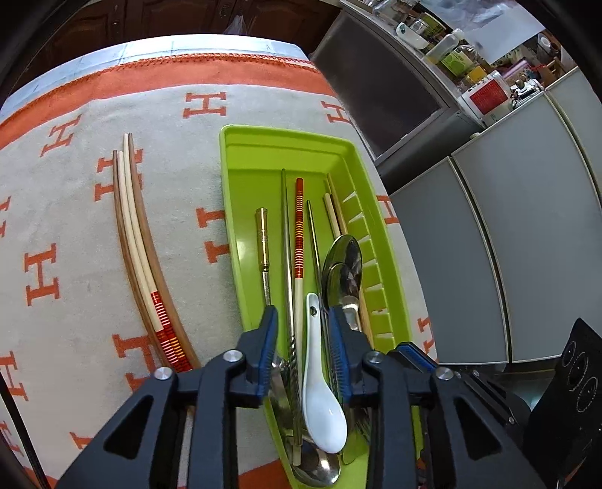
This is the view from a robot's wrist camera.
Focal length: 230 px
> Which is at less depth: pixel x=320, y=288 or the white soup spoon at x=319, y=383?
The white soup spoon at x=319, y=383.
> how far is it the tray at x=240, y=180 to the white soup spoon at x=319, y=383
16.9cm.
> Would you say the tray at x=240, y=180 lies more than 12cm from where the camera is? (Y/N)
Y.
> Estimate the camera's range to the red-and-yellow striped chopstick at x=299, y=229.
18.2cm.
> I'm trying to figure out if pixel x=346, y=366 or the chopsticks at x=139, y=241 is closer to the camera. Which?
Pixel x=346, y=366.
